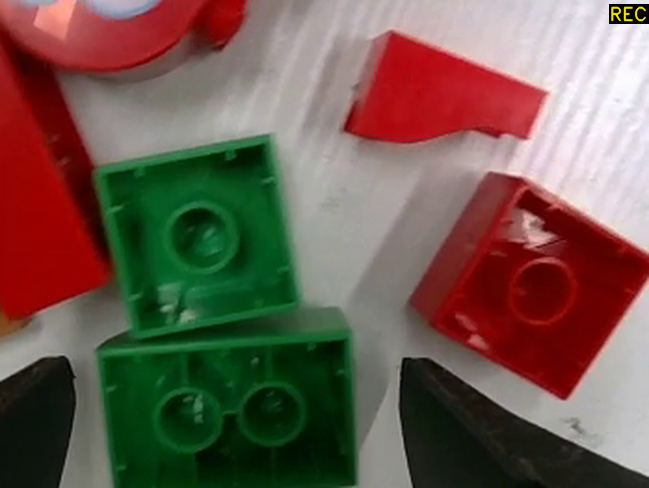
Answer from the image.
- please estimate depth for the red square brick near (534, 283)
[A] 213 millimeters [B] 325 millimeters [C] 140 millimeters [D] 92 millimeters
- C
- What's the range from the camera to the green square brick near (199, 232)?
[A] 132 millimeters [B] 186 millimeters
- A
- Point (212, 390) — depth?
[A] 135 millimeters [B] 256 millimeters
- A
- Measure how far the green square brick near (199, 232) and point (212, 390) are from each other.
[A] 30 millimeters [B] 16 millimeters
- A
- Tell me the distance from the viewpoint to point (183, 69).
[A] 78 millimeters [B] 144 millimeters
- B
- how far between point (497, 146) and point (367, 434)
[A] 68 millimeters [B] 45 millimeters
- A
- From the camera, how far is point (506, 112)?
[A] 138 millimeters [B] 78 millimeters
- A
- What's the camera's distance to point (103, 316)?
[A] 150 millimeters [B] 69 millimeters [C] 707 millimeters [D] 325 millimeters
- A
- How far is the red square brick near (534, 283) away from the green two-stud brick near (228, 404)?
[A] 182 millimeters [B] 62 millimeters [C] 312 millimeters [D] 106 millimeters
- B
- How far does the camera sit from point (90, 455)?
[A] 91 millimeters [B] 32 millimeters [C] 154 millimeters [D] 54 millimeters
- C
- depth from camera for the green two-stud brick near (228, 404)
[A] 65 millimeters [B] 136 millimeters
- B
